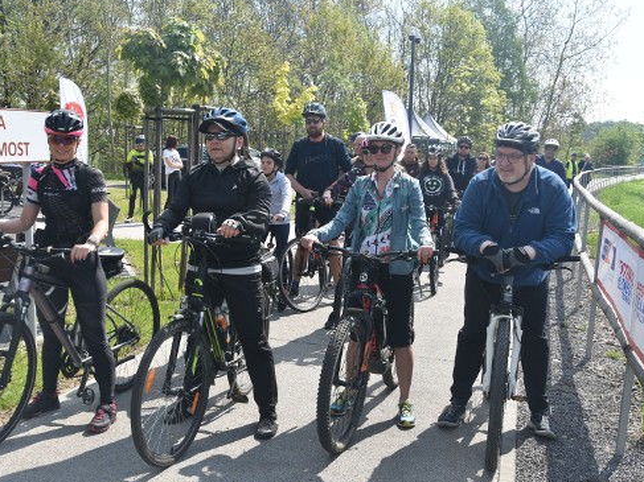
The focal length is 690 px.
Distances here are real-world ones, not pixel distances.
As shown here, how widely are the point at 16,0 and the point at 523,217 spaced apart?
3965 cm

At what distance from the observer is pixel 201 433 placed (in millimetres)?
4564

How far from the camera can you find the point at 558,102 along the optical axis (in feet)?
188

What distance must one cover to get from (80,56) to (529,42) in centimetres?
3725

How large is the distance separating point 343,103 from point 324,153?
104ft

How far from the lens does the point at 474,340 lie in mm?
4783

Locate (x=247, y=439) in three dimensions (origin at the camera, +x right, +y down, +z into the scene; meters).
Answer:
(-0.49, 1.30, 4.51)

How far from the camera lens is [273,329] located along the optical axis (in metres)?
7.28

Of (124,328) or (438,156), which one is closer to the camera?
(124,328)

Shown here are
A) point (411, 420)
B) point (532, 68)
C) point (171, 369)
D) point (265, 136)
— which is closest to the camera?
point (171, 369)

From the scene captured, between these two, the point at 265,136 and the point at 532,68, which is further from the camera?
the point at 532,68

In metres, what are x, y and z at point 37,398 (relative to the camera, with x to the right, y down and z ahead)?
(-1.97, 1.09, 4.71)

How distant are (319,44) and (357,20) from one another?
22.9ft

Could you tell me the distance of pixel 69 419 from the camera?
15.3 feet

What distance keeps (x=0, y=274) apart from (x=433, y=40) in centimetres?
4528

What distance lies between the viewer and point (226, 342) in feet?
15.4

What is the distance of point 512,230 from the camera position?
453cm

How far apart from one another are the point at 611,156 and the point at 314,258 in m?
70.3

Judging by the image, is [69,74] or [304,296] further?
[69,74]

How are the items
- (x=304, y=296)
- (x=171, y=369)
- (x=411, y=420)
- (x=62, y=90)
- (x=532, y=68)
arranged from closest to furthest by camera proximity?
(x=171, y=369), (x=411, y=420), (x=62, y=90), (x=304, y=296), (x=532, y=68)

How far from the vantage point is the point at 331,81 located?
127ft

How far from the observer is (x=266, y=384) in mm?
4556

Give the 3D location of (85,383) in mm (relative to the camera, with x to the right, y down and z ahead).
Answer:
(-1688, 1019, 4855)
